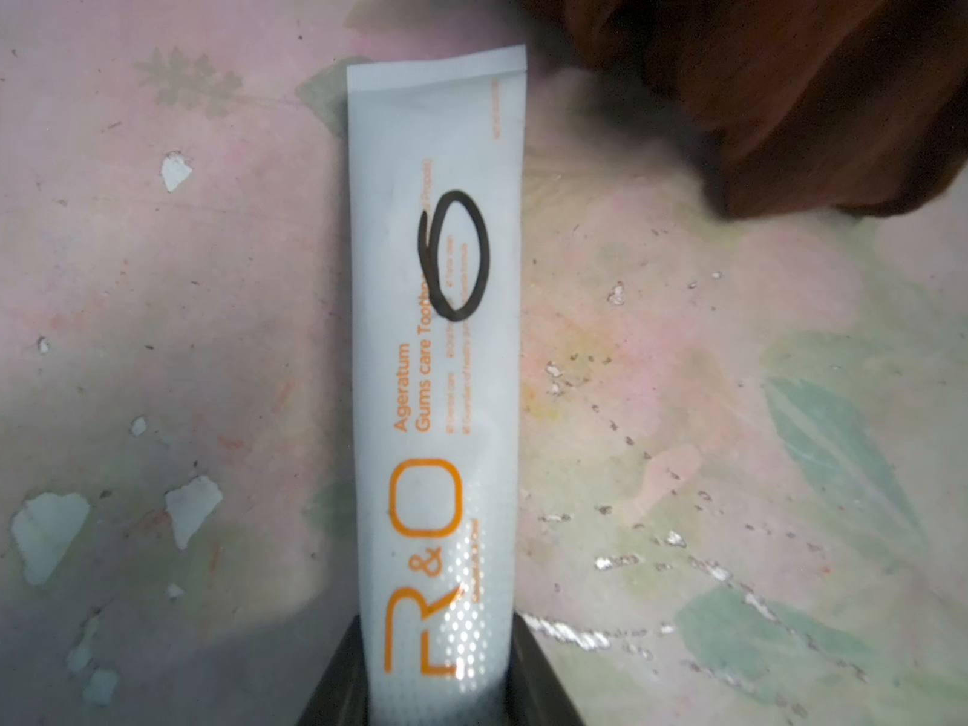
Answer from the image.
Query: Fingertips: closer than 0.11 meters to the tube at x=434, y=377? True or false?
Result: true
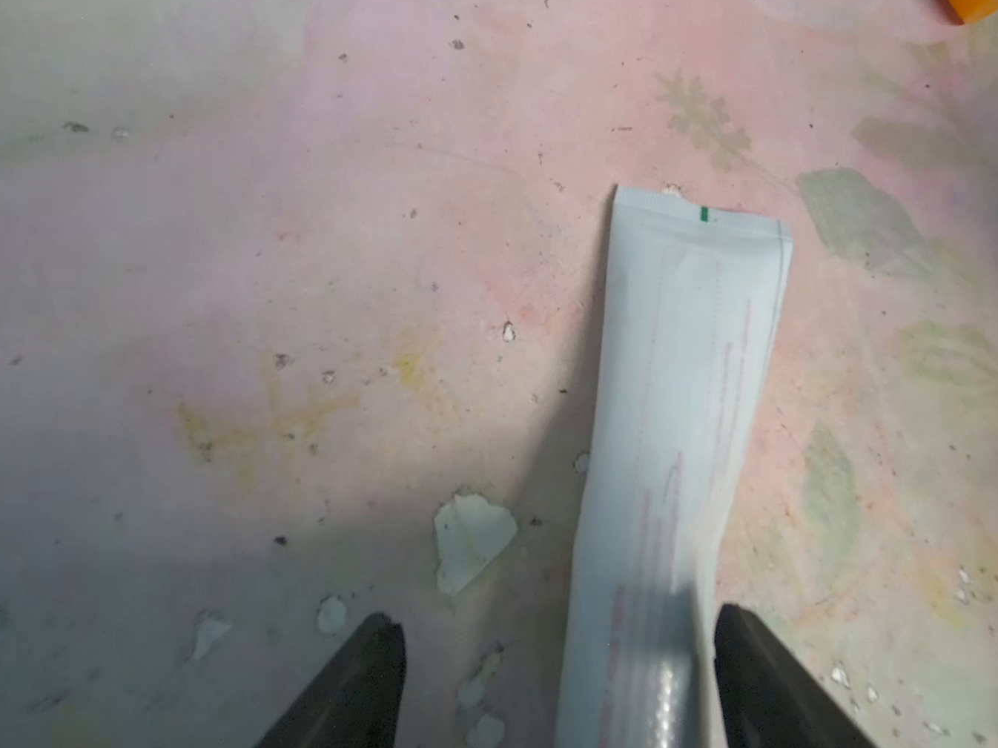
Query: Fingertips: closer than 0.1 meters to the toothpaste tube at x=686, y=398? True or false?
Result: true
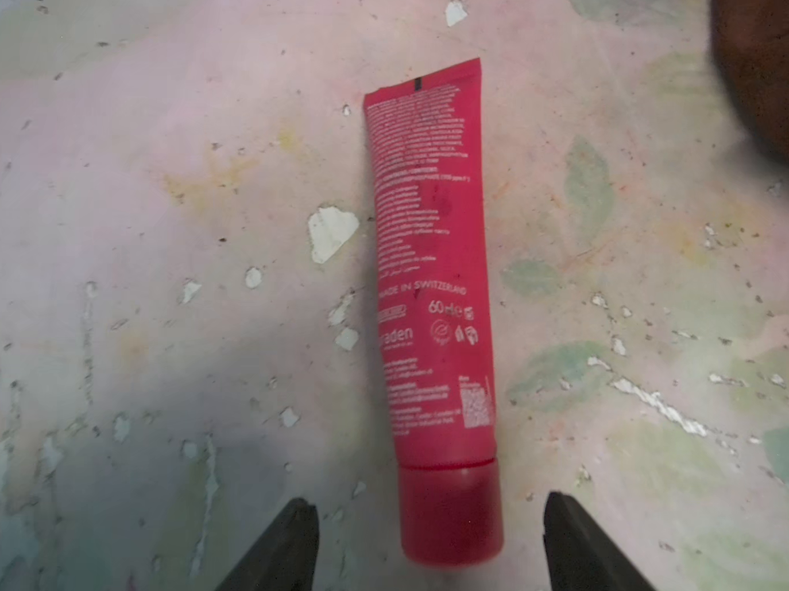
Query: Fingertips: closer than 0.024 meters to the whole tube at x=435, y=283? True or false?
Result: false
